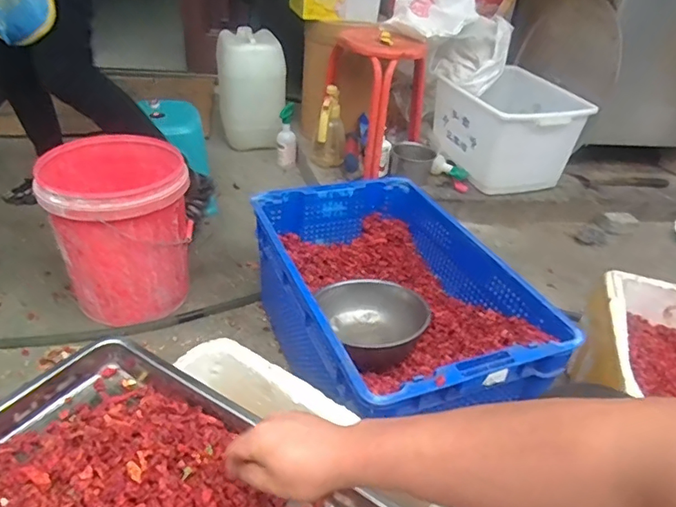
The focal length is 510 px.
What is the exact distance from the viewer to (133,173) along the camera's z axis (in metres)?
1.306

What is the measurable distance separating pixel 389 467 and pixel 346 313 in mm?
825

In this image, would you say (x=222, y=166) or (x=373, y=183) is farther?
(x=222, y=166)

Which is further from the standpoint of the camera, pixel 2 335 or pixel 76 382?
pixel 2 335

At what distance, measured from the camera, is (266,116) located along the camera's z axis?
1.946 m

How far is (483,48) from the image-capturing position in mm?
1919

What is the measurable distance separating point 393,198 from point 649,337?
66.8 cm

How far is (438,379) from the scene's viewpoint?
75.6 centimetres

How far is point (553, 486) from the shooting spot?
12.74 inches

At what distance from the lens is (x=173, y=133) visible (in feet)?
5.095

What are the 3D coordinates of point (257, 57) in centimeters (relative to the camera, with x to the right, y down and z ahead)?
(-29.6, -71.6, 185.0)

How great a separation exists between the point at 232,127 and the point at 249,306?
3.169 ft

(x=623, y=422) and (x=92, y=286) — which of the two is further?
(x=92, y=286)

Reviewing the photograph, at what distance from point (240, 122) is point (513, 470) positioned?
6.048 ft

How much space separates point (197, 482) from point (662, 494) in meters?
0.433

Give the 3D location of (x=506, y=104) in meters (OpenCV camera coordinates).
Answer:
(0.695, -0.615, 2.083)

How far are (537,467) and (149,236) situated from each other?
979 mm

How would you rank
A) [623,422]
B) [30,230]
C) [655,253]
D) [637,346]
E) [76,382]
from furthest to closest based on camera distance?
[655,253]
[30,230]
[637,346]
[76,382]
[623,422]

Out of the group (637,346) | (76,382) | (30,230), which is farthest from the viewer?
(30,230)

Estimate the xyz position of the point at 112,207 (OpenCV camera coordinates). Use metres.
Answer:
(-0.462, -0.095, 1.037)

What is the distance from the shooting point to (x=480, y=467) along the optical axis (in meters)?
0.349

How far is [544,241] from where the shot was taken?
178.8 centimetres

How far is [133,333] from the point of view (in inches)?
47.12
